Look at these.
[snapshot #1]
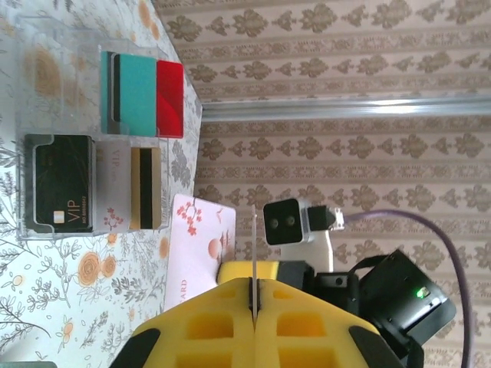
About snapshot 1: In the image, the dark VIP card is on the left.
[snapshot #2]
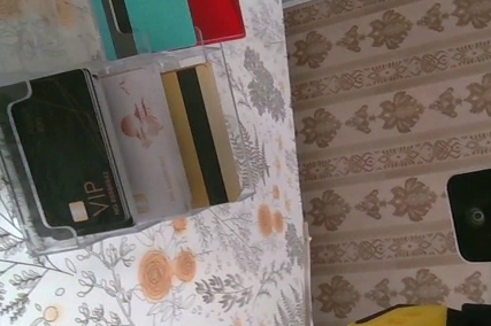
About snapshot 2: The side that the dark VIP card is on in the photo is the left.
